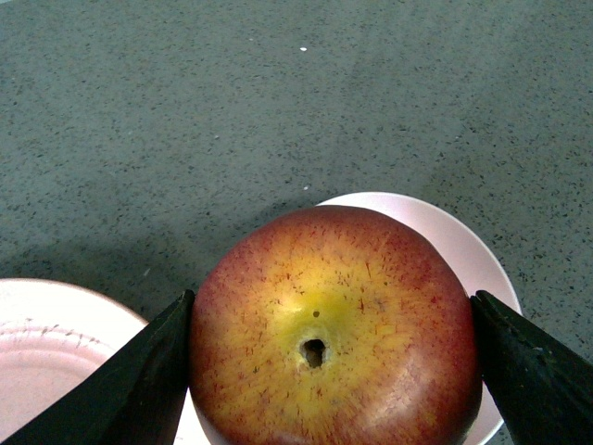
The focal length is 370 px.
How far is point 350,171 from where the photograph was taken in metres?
0.242

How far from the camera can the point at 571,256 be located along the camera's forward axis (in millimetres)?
220

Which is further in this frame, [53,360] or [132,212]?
[132,212]

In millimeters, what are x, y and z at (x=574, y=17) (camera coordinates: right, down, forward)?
(241, -183, 319)

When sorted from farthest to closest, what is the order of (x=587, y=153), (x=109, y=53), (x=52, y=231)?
(x=109, y=53)
(x=587, y=153)
(x=52, y=231)

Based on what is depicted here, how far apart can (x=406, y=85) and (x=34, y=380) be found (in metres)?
0.296

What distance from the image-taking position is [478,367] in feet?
0.274

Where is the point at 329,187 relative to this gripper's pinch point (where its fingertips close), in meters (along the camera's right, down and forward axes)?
(0.012, -0.047, 0.135)

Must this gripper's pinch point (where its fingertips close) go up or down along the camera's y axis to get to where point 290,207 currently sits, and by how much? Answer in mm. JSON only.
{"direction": "up", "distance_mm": 34}

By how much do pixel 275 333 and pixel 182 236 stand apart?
0.155 meters

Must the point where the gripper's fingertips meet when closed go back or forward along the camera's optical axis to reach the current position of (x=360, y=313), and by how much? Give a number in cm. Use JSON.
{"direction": "back", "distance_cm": 2.5}

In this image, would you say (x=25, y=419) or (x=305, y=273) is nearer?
(x=305, y=273)

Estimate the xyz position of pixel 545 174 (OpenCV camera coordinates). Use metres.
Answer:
(0.167, -0.036, 0.245)

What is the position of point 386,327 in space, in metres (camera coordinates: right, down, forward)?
(0.019, 0.020, 0.075)

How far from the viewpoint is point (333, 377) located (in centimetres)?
7.3

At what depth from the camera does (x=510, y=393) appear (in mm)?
77

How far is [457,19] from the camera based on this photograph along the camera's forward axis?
315 mm

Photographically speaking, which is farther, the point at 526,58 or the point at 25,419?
the point at 526,58

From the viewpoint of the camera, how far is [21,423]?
17.1cm

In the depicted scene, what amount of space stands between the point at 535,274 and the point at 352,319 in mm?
188

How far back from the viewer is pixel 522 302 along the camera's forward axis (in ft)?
0.679

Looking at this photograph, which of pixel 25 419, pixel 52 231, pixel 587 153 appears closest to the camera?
pixel 25 419

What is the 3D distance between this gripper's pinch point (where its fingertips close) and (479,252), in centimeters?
10.7

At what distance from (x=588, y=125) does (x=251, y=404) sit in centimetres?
31.2

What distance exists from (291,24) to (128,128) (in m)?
0.159

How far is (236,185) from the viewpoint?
0.236m

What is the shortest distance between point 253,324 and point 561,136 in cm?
28.1
